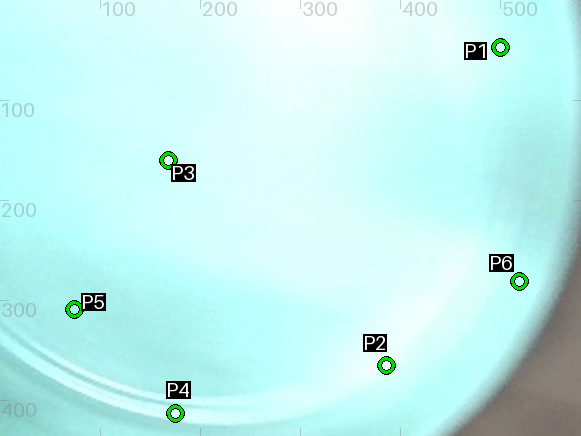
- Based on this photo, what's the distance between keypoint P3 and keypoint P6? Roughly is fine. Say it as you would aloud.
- Four inches.
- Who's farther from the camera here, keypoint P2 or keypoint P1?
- Keypoint P2.
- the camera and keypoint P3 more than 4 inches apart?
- Yes.
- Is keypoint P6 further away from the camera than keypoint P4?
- No.
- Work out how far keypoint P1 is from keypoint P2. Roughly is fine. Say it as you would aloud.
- Three inches.
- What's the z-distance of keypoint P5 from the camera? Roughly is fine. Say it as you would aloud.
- Nine inches.
